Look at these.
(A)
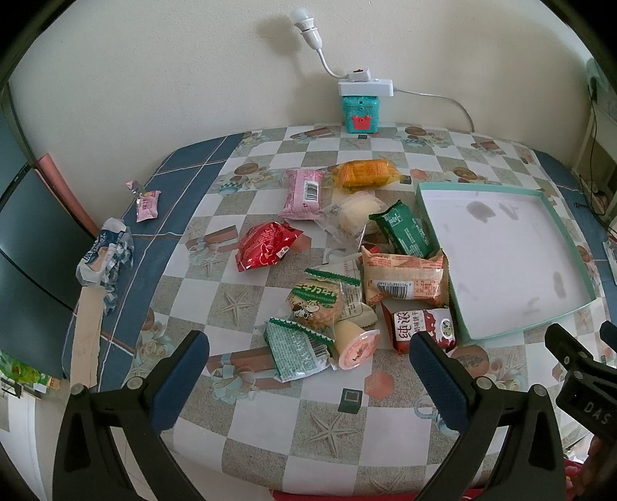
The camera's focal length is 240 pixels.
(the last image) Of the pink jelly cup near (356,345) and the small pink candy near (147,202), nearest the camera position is the pink jelly cup.
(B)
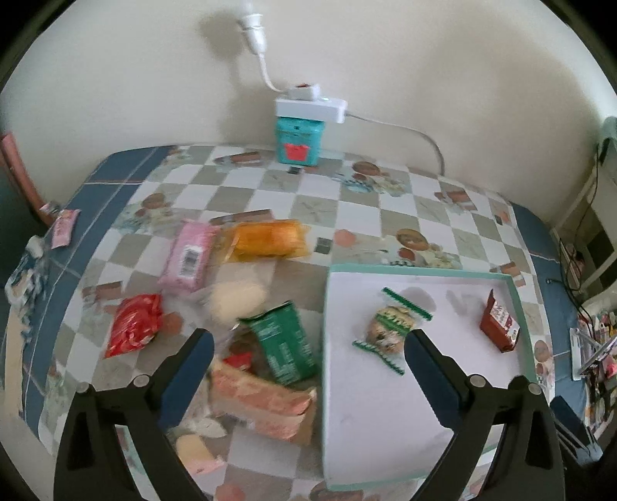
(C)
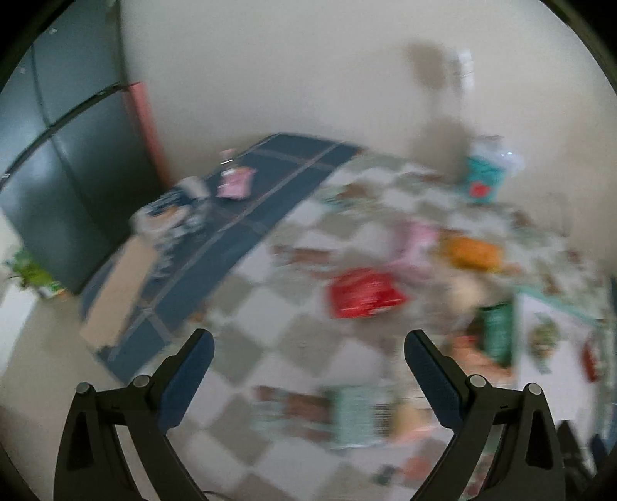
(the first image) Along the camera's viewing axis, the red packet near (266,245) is 27.9 cm out.
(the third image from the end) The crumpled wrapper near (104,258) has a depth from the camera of 33.4 cm.
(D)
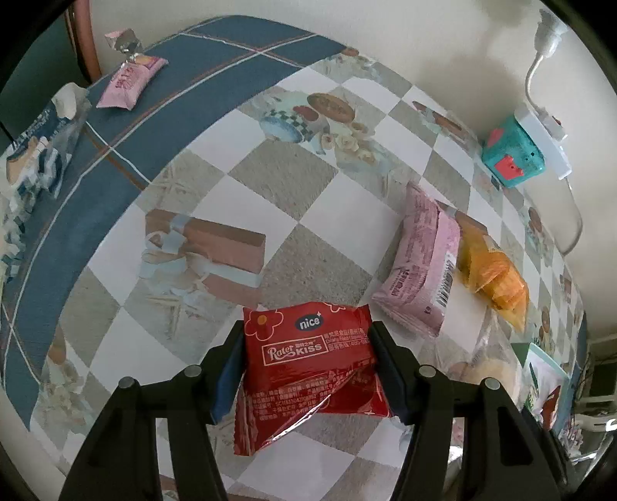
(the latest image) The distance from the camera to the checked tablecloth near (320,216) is 16.8 cm.
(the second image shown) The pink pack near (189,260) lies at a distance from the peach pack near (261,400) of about 16.9 cm.
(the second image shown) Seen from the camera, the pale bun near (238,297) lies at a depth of 21.7 cm.
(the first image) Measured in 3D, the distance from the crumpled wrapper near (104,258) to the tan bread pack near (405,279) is 50.3 cm.
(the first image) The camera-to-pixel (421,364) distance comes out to 9.0 cm.
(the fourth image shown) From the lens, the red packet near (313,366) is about 9.1 cm away.
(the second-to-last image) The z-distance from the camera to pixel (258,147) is 58.6 cm.
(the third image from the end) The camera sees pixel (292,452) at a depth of 17.3 cm.
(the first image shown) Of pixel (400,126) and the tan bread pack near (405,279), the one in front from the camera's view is the tan bread pack near (405,279).
